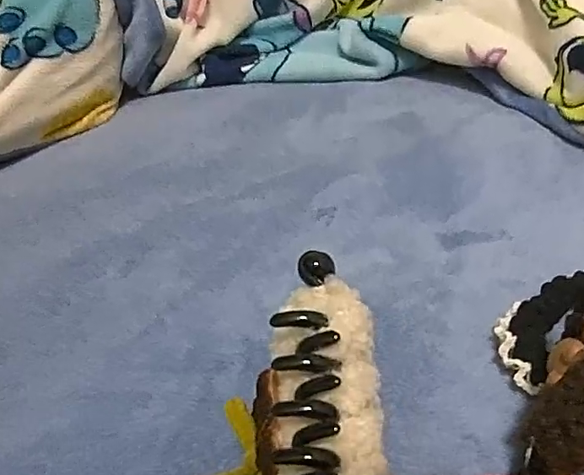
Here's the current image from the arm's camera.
Is it the case that the point at column 449, row 277 is closer to the camera than the cream fleece hair clip seen at column 327, row 472? Reply YES or NO. -> NO
The point at column 139, row 35 is how far from the camera? -> 17.0 inches
farther from camera: the point at column 153, row 299 than the point at column 484, row 62? Reply YES or NO. -> NO
Which is closer: the point at column 83, row 154, the point at column 186, row 320? -> the point at column 186, row 320
What is the distance between the camera and the point at column 19, row 122? -> 15.0 inches
The point at column 449, row 277 and the cream fleece hair clip seen at column 327, row 472: distance? -> 5.4 inches
Could you tell me how far apart the point at column 19, row 122 and the point at column 186, row 320 really are? -> 10.9 inches
